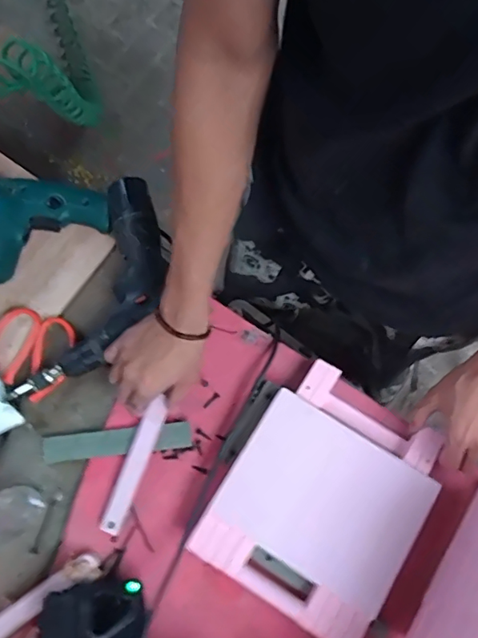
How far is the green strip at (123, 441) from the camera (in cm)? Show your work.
Edges: (42, 451), (192, 434)
Real span parallel to the image plane ≈ 17.7 cm
Span in the image = √((192 − 42)² + (451 − 434)²) = 151 px
Focal length ≈ 520 px
Distance from the camera = focal length × real span / span in the image = 520 × 17.7 / 151 = 61.0 cm
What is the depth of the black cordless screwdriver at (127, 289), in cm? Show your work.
Edges: (130, 176), (16, 404)
Real span parallel to the image plane ≈ 30.5 cm
Span in the image = √((130 − 16)² + (404 − 176)²) = 255 px
Distance from the camera = focal length × real span / span in the image = 520 × 30.5 / 255 = 62.2 cm
